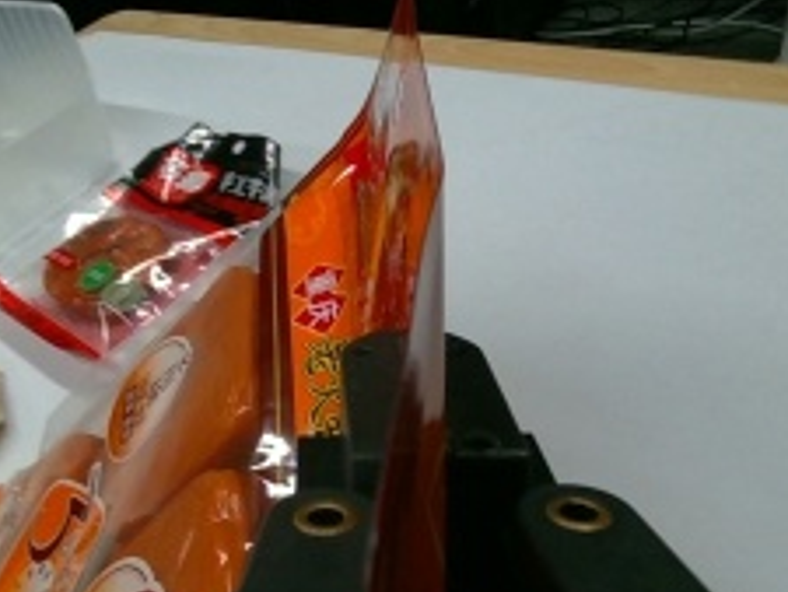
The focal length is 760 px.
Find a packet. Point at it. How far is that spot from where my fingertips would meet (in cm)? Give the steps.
Where the fingertips would meet: at (402, 380), depth ~ 11.2 cm
Packet: at (190, 201), depth ~ 38.9 cm
Forward = object depth - fingertip depth = 38.9 - 11.2 = 27.7 cm
Right of the fingertips ~ -8.6 cm
Down from the fingertips ~ -7.5 cm
Straight-line distance = sqrt(forward**2 + right**2 + down**2) = sqrt(27.7**2 + (-8.6)**2 + (-7.5)**2) = 30.0 cm
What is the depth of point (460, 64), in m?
0.480
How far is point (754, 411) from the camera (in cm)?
24.3
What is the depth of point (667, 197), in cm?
33.0
